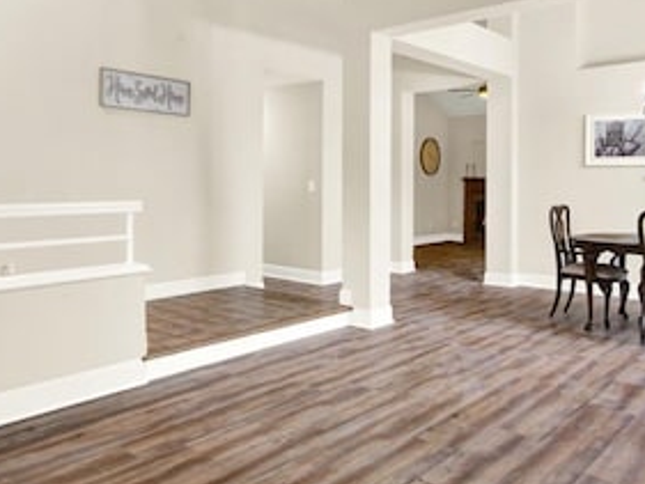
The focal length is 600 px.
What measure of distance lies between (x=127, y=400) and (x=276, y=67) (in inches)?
161

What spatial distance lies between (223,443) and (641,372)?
2959 millimetres

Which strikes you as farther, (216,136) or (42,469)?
(216,136)

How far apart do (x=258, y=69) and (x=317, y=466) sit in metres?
4.42

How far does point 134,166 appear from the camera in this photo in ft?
16.7

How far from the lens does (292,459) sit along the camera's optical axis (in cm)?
281

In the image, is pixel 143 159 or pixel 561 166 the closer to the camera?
pixel 143 159

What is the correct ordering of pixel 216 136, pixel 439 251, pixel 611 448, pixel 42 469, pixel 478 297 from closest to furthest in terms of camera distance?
pixel 42 469 → pixel 611 448 → pixel 216 136 → pixel 478 297 → pixel 439 251

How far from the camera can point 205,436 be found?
118 inches

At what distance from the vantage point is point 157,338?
4110 millimetres

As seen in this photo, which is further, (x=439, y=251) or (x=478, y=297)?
(x=439, y=251)

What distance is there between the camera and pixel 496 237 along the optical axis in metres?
7.68

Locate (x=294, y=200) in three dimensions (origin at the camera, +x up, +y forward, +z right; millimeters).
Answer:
(513, 6921, -365)

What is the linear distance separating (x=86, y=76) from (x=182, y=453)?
325cm

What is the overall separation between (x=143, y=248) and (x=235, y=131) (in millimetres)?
1550

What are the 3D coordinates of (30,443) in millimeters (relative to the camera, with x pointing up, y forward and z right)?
(-962, 2856, -1425)

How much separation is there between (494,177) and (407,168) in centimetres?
108

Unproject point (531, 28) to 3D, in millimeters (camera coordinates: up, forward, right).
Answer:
(2651, 7362, 2506)

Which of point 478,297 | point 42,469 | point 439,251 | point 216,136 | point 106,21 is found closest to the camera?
point 42,469

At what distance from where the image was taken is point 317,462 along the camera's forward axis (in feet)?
9.18

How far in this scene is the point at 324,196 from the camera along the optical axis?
669 centimetres

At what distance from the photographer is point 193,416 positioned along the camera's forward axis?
3.25 metres

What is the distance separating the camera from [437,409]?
11.4 ft
